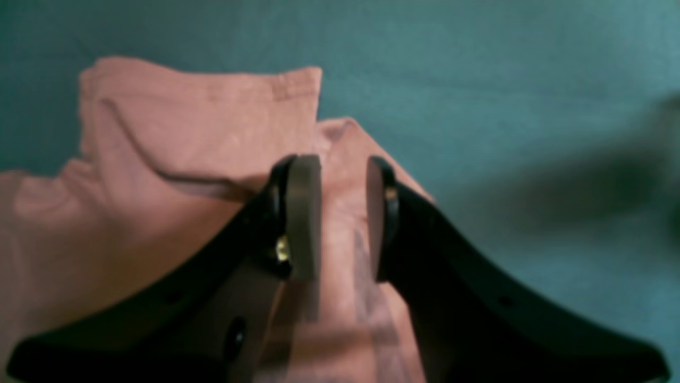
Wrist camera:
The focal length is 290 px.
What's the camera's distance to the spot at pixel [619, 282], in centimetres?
14.3 centimetres
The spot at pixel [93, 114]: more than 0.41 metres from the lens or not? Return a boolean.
False
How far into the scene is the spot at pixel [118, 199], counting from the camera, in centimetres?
18.3 centimetres
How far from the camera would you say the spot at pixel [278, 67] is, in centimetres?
17.7 centimetres
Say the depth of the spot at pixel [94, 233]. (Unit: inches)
7.4 inches
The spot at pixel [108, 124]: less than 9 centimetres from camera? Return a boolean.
False
